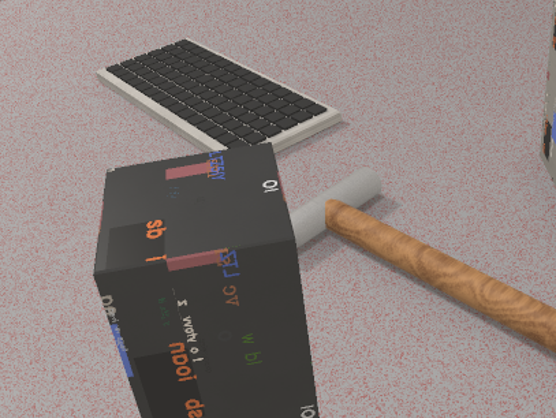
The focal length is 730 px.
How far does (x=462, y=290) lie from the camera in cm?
49.1

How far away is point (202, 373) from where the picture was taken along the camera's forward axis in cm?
28.8

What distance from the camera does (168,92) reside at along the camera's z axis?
801 mm

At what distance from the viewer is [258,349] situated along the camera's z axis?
28.5 centimetres

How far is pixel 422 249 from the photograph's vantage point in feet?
1.71

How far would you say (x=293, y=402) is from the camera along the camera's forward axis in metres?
0.30

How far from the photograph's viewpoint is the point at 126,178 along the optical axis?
0.30 metres

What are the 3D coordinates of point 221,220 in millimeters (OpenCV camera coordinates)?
(-21, 4, 270)

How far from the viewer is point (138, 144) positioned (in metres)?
0.75

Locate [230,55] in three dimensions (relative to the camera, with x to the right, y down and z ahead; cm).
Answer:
(-6.0, -19.2, 90.7)

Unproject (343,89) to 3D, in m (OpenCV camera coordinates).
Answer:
(0.072, -0.131, 0.795)

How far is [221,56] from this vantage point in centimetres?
87.2
